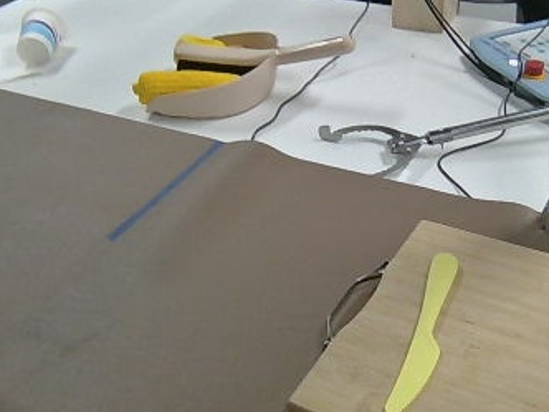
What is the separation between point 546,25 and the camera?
4.097 feet

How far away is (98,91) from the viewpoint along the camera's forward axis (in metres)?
1.230

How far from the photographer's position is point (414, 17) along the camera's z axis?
1.328m

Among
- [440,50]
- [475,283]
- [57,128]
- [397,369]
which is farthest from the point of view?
[440,50]

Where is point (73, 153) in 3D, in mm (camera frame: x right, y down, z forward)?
(-221, -58, 875)

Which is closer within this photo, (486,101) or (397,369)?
(397,369)

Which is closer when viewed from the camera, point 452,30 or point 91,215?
point 91,215

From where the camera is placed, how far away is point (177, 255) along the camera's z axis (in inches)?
27.83

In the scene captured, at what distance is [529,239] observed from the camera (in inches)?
26.64

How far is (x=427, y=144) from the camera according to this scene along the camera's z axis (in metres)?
1.001

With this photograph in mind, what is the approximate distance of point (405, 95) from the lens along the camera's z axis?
1.151 meters

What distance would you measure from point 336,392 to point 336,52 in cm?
70.5

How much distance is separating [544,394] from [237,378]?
0.225 meters

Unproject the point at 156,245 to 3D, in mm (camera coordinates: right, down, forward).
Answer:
(-109, 37, 722)

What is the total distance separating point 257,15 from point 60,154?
2.229 ft

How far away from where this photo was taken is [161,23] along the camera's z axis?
4.750 ft

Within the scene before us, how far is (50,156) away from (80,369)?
1.114 ft

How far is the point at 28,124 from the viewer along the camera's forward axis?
0.935 meters

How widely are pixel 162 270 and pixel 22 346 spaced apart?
0.131 m

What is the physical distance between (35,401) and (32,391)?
1.1 centimetres

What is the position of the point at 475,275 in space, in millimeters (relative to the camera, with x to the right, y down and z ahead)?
(167, 58, 625)

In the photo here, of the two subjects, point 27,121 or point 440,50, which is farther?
point 440,50

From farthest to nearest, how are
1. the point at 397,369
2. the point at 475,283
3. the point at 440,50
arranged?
the point at 440,50 > the point at 475,283 > the point at 397,369
